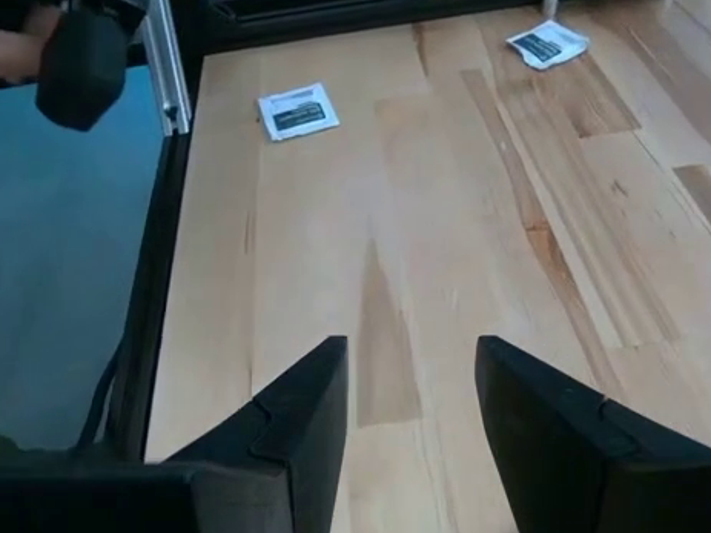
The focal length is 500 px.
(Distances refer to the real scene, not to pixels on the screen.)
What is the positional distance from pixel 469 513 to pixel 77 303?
0.792ft

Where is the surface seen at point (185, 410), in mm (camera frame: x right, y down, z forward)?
(-83, 71, 245)

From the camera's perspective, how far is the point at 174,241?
31.3 centimetres

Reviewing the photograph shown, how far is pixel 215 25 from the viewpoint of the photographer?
425mm

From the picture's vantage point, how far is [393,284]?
0.901ft

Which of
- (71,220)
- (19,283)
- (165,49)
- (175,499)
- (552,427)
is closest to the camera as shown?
(175,499)

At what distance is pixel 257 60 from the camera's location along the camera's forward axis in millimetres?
425

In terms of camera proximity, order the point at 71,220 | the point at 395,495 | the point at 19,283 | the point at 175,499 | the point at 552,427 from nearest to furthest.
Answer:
the point at 175,499 → the point at 552,427 → the point at 395,495 → the point at 19,283 → the point at 71,220

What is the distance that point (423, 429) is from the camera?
226 millimetres

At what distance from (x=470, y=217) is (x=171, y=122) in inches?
9.30

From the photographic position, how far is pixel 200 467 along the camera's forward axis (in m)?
0.036

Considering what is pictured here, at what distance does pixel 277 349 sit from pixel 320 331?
24 millimetres

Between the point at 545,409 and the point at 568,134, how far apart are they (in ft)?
0.995

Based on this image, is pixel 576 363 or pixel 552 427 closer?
pixel 552 427

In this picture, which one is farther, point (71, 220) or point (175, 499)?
point (71, 220)

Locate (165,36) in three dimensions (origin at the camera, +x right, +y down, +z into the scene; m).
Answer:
(-0.139, -0.168, 0.367)

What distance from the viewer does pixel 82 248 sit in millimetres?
319

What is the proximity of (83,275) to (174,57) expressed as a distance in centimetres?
17.7

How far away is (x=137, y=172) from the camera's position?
0.356 meters

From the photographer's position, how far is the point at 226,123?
37.8cm

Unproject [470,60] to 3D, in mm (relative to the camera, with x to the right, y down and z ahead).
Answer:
(91, -163, 391)

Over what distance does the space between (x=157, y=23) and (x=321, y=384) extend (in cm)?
37.2

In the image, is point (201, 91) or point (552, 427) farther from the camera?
point (201, 91)
